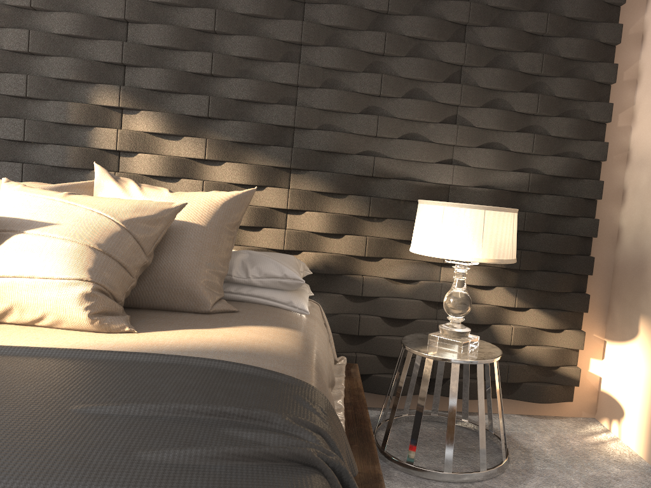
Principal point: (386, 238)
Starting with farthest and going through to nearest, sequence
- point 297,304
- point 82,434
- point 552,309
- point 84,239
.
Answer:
1. point 552,309
2. point 297,304
3. point 84,239
4. point 82,434

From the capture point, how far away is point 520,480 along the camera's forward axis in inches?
90.4

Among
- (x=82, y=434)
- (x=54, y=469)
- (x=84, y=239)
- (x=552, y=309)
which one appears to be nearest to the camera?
(x=54, y=469)

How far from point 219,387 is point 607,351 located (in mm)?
2362

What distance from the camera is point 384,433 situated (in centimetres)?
262

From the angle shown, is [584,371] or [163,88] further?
[584,371]

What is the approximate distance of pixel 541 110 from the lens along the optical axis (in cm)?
282

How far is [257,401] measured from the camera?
1.25 m

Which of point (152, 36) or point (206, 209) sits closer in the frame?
point (206, 209)

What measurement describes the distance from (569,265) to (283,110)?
5.43 ft

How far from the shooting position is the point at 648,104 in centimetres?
284

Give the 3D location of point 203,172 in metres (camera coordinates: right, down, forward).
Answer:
(-0.88, -0.32, 2.69)

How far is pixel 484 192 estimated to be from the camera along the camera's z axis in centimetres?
282

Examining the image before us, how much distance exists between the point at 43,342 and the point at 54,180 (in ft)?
4.46

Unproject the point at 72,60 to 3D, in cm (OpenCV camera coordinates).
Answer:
(-142, -81, 254)

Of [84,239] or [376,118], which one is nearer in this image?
[84,239]

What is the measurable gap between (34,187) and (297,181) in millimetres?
1134

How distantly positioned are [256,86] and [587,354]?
2221 millimetres

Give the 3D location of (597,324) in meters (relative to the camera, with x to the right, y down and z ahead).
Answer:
(1.15, 0.47, 3.05)

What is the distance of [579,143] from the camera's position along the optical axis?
9.50 feet

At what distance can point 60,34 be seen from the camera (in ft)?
8.36

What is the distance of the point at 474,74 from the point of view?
9.18ft

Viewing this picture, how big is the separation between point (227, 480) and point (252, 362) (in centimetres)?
65
